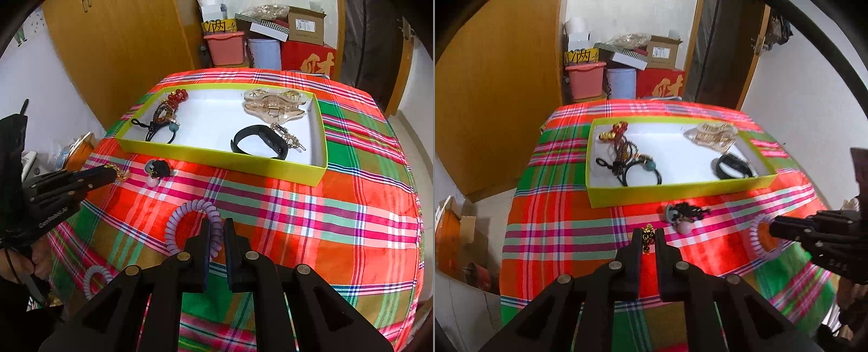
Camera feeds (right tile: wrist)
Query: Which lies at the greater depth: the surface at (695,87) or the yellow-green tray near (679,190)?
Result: Checking the surface at (695,87) against the yellow-green tray near (679,190), the farther from the camera turns out to be the surface at (695,87).
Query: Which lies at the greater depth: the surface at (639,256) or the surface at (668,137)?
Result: Checking the surface at (639,256) against the surface at (668,137), the farther from the camera turns out to be the surface at (668,137).
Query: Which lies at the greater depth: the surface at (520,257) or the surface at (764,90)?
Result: Checking the surface at (520,257) against the surface at (764,90), the farther from the camera turns out to be the surface at (764,90).
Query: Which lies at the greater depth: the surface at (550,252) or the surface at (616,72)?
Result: Checking the surface at (550,252) against the surface at (616,72), the farther from the camera turns out to be the surface at (616,72).
